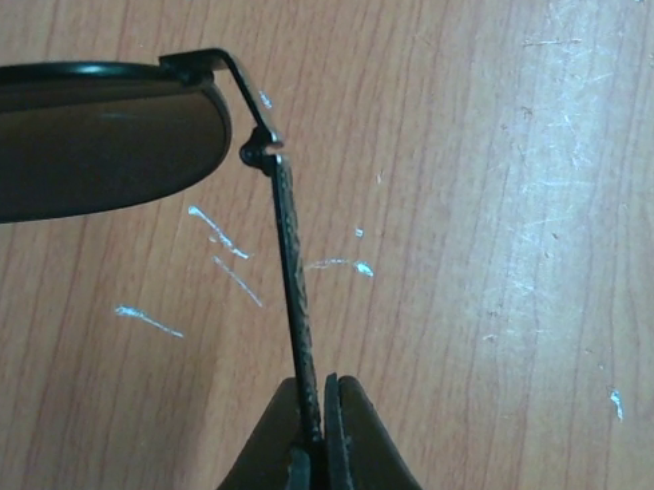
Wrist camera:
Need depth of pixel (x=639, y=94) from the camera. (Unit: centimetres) ~15.2 cm.
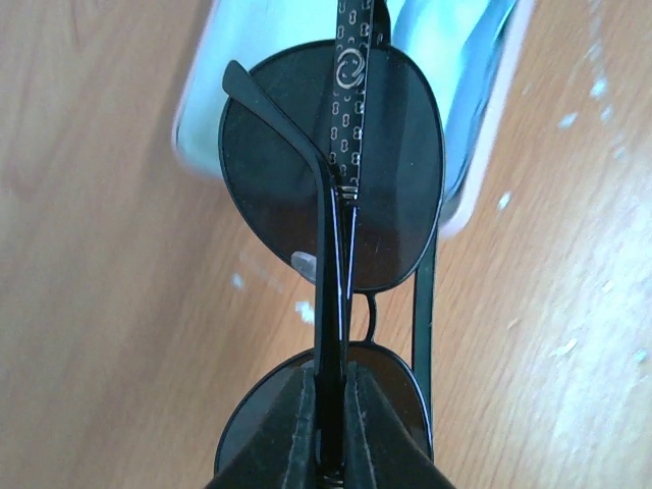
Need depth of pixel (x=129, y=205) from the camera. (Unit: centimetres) ~21.3 cm.
